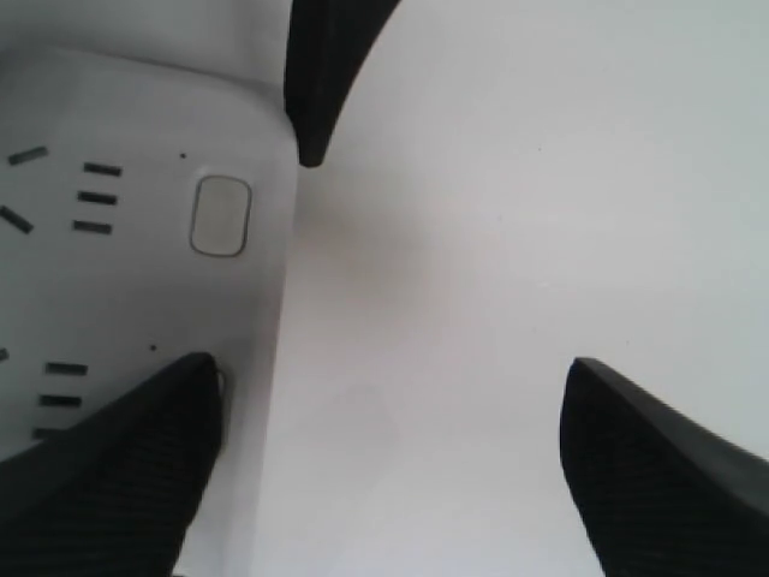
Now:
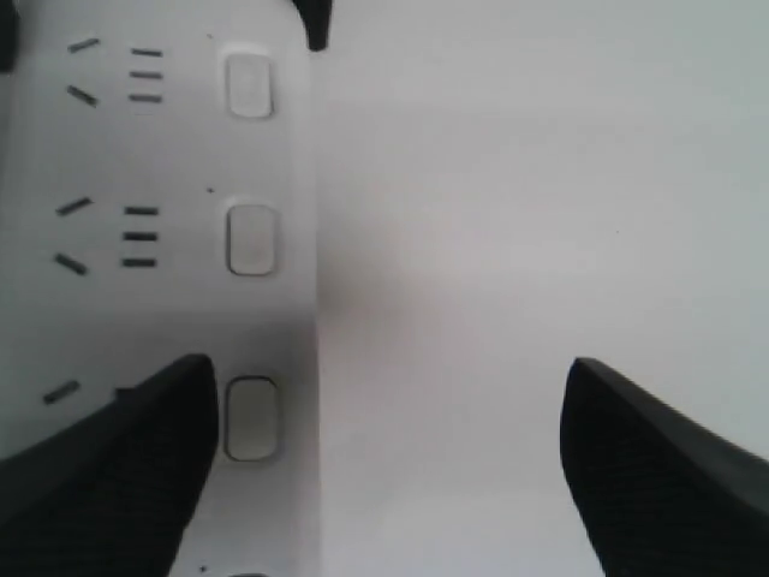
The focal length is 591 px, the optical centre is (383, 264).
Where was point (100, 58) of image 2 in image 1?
[44, 172]
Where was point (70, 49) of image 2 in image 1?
[11, 160]
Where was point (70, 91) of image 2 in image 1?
[4, 214]
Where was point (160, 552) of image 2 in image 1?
on the gripper
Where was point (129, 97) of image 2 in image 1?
[72, 224]
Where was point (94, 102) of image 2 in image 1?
[28, 229]
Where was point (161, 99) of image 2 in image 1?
[111, 228]
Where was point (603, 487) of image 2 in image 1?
on the gripper
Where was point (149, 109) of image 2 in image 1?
[97, 242]
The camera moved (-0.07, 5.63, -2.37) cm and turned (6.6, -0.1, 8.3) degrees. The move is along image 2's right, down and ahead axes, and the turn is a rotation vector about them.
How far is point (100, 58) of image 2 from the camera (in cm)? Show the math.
Match in image 1: (44, 172)
Lens distortion: small
Without the rotation = (44, 172) rotated by (-6.6, 0.1, -8.3) degrees = (43, 290)
Shift in y = 290 - 58 = 232 px
Pixels from centre = 290 - 264 = 26 px
Depth = (focal length × move down - pixels from centre × move ahead) / shift = (591 × 5.63 - 26 × (-2.37)) / 232 = (3327.33 - (-61.62)) / 232 = 3388.95 / 232 = 14.6 cm
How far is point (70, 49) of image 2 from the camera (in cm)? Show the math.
Match in image 1: (11, 160)
Lens distortion: small
Without the rotation = (11, 160) rotated by (-6.6, 0.1, -8.3) degrees = (9, 283)
Shift in y = 283 - 49 = 234 px
Pixels from centre = 283 - 264 = 19 px
Depth = (focal length × move down - pixels from centre × move ahead) / shift = (591 × 5.63 - 19 × (-2.37)) / 234 = (3327.33 - (-45.03)) / 234 = 3372.36 / 234 = 14.4 cm
